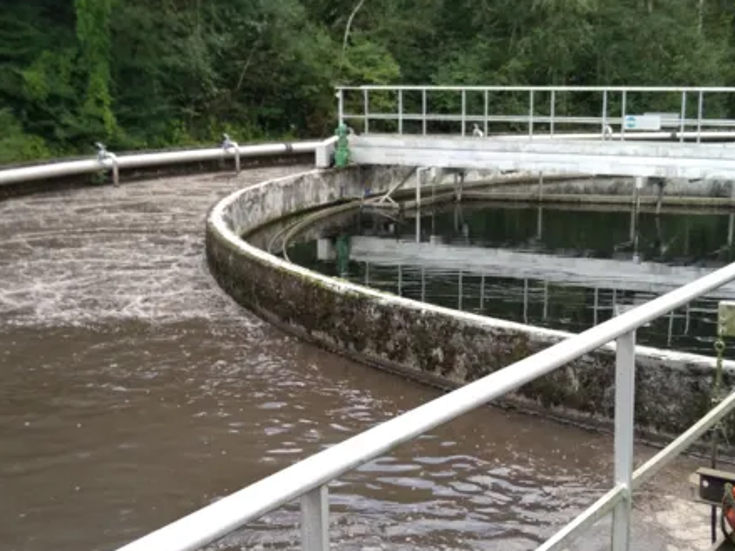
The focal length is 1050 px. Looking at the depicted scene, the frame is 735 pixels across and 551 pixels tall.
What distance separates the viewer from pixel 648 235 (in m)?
19.9

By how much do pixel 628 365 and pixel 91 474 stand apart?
434 centimetres

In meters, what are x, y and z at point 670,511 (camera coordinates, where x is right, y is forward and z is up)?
(1.63, 5.61, -1.27)

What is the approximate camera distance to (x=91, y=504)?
224 inches

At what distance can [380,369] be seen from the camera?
848cm

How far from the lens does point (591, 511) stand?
7.63 ft

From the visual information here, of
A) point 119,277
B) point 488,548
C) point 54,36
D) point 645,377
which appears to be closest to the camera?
point 488,548

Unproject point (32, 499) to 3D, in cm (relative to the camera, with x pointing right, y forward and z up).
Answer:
(-183, 574, -123)

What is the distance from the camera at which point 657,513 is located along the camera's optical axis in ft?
18.4

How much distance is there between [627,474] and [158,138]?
23.2 meters

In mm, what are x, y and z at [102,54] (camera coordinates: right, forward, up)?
(-5691, 22946, 4751)

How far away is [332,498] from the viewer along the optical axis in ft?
18.9

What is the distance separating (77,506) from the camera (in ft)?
18.6

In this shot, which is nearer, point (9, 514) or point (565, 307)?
point (9, 514)

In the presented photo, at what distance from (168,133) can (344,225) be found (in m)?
7.69

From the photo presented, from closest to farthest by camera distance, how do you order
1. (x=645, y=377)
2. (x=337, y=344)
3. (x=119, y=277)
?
(x=645, y=377)
(x=337, y=344)
(x=119, y=277)

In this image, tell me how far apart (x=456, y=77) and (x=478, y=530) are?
27.2 meters

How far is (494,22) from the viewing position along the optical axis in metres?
33.2

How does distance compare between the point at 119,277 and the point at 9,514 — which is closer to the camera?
the point at 9,514

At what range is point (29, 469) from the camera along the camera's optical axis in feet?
20.1

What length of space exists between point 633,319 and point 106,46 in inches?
862

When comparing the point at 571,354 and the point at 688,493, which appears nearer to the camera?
the point at 571,354

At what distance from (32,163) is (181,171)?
3.22 meters
